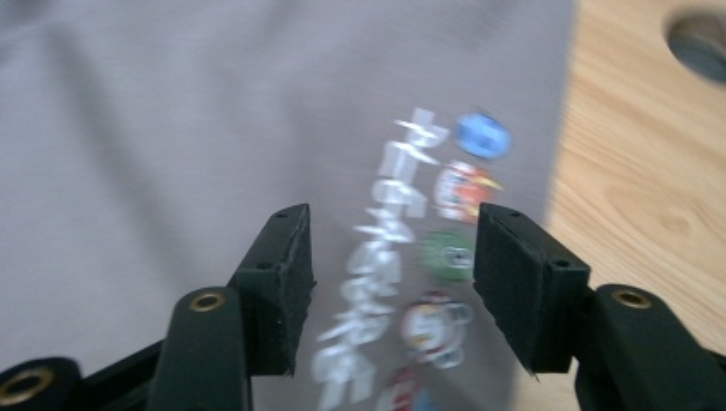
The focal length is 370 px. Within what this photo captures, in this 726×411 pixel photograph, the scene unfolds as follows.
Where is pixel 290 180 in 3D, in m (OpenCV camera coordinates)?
(-0.026, -0.009, 0.134)

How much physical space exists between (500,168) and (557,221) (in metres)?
0.03

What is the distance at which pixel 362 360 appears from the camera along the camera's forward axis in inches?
4.35

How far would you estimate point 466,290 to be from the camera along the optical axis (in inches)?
4.72

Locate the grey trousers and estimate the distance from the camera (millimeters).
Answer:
(213,110), 146 millimeters

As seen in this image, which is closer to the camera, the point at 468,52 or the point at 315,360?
the point at 315,360

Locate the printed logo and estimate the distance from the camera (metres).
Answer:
(454, 257), 0.124 metres

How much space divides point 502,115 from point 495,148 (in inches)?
0.63

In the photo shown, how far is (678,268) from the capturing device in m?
0.12

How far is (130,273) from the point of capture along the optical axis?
119 millimetres

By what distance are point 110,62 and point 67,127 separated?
3.4cm

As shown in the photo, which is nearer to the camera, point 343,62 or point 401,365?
point 401,365

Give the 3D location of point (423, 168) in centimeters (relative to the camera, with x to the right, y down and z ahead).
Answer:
(2.3, -1.3, 13.7)

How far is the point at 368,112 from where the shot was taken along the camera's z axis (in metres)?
0.15

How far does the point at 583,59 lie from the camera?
161mm

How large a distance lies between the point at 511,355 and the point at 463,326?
1.6 cm

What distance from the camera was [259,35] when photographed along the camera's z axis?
163 mm

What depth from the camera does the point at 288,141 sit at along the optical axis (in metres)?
0.14
